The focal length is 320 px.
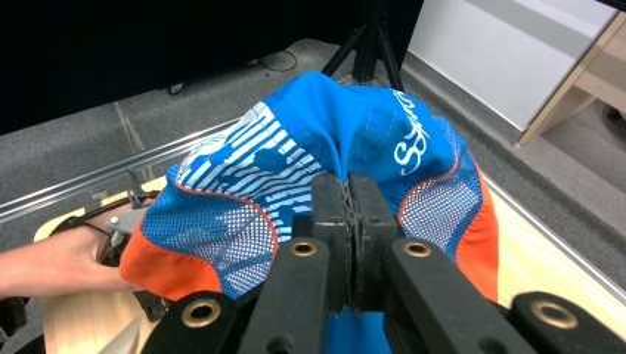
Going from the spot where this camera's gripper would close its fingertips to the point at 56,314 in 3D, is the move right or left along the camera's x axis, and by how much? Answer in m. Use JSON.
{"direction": "left", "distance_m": 0.300}

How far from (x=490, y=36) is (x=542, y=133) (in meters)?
0.544

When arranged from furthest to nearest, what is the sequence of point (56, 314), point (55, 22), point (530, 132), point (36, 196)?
point (530, 132)
point (36, 196)
point (55, 22)
point (56, 314)

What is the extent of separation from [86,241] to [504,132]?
63.10 inches

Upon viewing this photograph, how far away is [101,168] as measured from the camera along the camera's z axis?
4.150 ft

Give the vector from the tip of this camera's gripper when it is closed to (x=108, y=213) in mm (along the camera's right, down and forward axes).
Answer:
(-218, 31, 215)

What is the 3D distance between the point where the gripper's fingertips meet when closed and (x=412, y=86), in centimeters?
172.6

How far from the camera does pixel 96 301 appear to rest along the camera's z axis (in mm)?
373

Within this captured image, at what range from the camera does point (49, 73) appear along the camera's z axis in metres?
1.144

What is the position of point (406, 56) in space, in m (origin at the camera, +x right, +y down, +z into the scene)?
(0.508, -0.647, 1.725)

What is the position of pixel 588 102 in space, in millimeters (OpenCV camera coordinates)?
(1355, -365, 1564)

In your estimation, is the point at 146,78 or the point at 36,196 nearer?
the point at 36,196

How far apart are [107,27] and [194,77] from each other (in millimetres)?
543

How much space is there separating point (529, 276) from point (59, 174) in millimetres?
1511

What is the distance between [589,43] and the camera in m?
1.062

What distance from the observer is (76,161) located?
1.279 meters

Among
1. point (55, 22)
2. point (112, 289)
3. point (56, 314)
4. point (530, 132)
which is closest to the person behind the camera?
point (112, 289)

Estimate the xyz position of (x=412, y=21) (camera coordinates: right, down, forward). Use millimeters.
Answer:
(412, -639, 1312)

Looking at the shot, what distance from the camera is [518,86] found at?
1.308m

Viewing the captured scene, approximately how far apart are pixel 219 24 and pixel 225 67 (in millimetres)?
367

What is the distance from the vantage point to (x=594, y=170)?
1365 millimetres

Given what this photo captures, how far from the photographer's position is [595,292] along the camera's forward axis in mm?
409

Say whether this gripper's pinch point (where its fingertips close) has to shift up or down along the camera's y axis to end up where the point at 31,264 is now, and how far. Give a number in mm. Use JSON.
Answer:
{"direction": "down", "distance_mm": 76}

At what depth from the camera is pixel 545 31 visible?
3.755 feet

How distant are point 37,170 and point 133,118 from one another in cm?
41.0

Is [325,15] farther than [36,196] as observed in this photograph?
Yes

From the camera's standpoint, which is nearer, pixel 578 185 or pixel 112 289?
pixel 112 289
